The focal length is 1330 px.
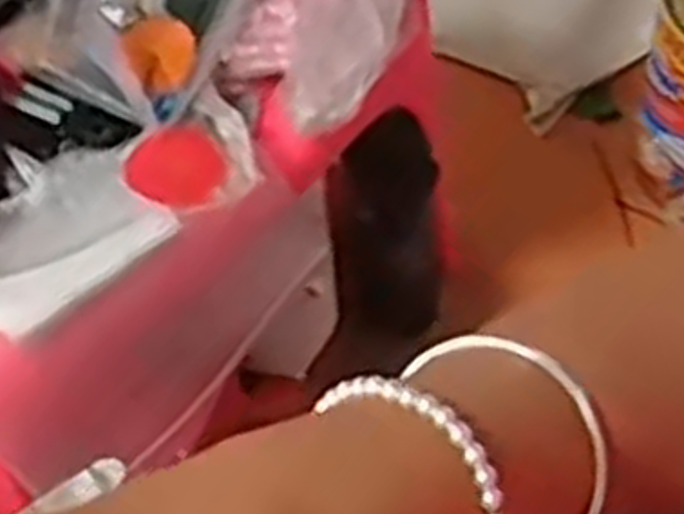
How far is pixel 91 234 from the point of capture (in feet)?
2.323

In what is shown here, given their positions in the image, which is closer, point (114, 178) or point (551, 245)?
point (114, 178)

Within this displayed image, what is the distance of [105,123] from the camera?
731 millimetres

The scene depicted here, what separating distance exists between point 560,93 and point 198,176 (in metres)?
0.492

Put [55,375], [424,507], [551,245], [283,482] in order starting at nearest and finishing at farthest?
[283,482] < [424,507] < [55,375] < [551,245]

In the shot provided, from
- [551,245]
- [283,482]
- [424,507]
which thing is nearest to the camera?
[283,482]

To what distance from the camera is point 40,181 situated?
0.722 m

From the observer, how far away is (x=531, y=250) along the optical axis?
1.094 meters

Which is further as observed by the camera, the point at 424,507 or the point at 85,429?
the point at 85,429

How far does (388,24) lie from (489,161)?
15.65 inches

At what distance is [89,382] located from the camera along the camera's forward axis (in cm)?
71.0

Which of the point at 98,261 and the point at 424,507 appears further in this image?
the point at 98,261

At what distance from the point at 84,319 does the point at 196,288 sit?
0.065 metres

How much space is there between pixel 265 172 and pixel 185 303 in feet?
0.276

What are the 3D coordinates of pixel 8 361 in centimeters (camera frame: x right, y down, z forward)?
(-16.7, 5.2, 67.6)

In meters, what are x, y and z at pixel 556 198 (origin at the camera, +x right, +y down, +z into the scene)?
(0.179, -0.049, 1.098)

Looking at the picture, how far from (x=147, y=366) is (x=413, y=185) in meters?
0.239

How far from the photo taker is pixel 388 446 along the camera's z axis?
11.41 inches

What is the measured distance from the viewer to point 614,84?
111.8cm

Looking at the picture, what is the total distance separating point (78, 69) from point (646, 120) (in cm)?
48.5

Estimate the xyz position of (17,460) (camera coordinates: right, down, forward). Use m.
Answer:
(-0.165, 0.103, 0.688)

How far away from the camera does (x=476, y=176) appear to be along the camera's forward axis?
1114 mm

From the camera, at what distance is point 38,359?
0.686m
